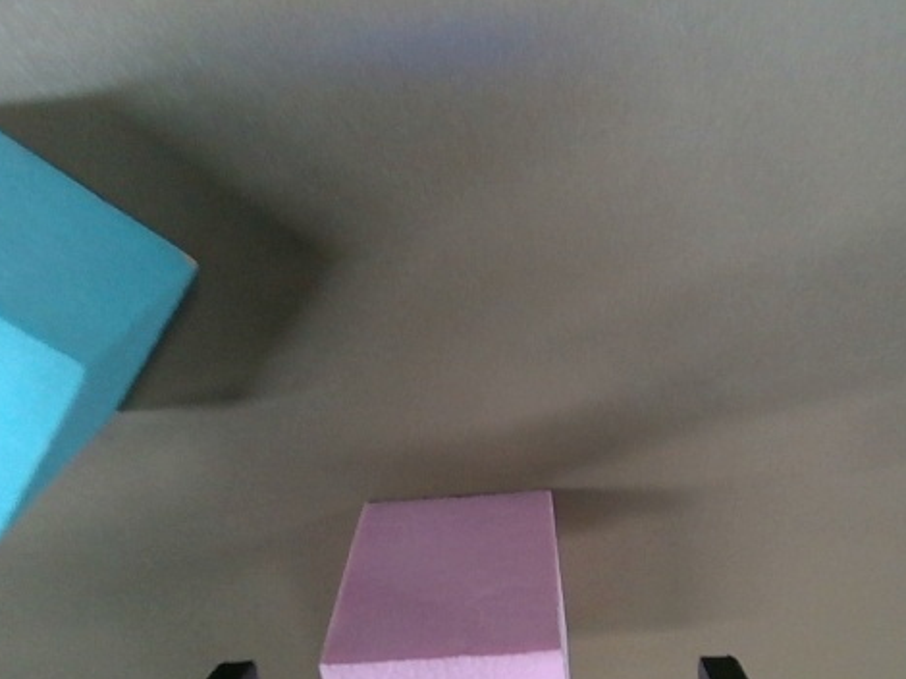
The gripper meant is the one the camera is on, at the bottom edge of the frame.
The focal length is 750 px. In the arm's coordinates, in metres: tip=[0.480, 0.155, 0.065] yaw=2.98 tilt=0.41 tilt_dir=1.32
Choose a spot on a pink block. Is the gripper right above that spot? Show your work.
Pink block: at (455, 643)
Going straight down, the gripper lands at: (501, 476)
Error right in the image ~ -0.007 m
Error up in the image ~ -0.007 m
Image right, in the arm's axes = (cos(yaw), sin(yaw)) = (cos(2.98), sin(2.98)) = (-0.987, 0.161)
Image up, in the arm's axes = (-sin(yaw), cos(yaw)) = (-0.161, -0.987)
Move = error right * image right + error up * image up = -0.007 * (-0.987, 0.161) + (-0.007) * (-0.161, -0.987) = (0.008, 0.006) m
New position = tip + move = (0.480, 0.155) + (0.008, 0.006) = (0.488, 0.161) m
Distance to move = sqrt(0.008**2 + 0.006**2) = 0.010 m
Lined up (within 0.02 m)? 0.010 < 0.02, so yes
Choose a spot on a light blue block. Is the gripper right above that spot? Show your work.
Light blue block: at (16, 319)
Going straight down, the gripper lands at: (501, 476)
Error right in the image ~ -0.087 m
Error up in the image ~ 0.076 m
Image right, in the arm's axes = (cos(yaw), sin(yaw)) = (cos(2.98), sin(2.98)) = (-0.987, 0.161)
Image up, in the arm's axes = (-sin(yaw), cos(yaw)) = (-0.161, -0.987)
Move = error right * image right + error up * image up = -0.087 * (-0.987, 0.161) + 0.076 * (-0.161, -0.987) = (0.074, -0.089) m
New position = tip + move = (0.480, 0.155) + (0.074, -0.089) = (0.554, 0.066) m
Distance to move = sqrt(0.074**2 + (-0.089)**2) = 0.116 m
Lined up (within 0.02 m)? 0.116 >= 0.02, so no
